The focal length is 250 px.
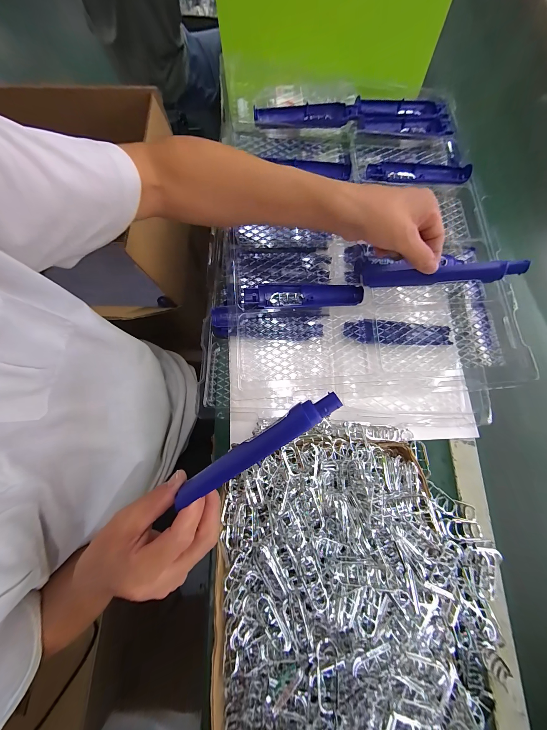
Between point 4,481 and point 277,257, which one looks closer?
point 4,481

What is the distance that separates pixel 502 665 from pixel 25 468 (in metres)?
0.584

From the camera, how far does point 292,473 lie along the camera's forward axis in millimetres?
320

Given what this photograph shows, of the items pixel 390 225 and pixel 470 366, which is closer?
pixel 390 225

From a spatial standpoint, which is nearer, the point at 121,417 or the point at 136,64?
the point at 121,417

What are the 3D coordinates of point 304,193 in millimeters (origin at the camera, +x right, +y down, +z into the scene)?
(34, -187, 277)

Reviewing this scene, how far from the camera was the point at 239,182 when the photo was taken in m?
0.282

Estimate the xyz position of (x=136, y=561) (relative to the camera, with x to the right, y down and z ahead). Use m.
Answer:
(-0.108, 0.155, 0.200)

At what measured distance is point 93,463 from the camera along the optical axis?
32.5cm

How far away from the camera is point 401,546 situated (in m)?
0.291

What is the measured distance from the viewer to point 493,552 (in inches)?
13.20

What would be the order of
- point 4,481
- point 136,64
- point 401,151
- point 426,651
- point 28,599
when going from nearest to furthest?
1. point 4,481
2. point 426,651
3. point 28,599
4. point 401,151
5. point 136,64

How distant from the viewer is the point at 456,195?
0.436 m

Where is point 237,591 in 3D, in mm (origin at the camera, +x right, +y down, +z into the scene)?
(-42, 266, 299)

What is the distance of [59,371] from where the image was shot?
0.288m

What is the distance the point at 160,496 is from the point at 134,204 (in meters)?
0.303

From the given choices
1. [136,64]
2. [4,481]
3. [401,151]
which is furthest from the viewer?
[136,64]

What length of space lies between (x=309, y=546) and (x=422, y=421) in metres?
0.222

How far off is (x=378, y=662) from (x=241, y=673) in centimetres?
15.4

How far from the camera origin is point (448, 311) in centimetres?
39.6

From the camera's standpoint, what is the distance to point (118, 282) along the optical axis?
807 millimetres

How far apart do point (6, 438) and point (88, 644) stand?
1.681 ft

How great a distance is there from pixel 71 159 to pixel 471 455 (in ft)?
1.921
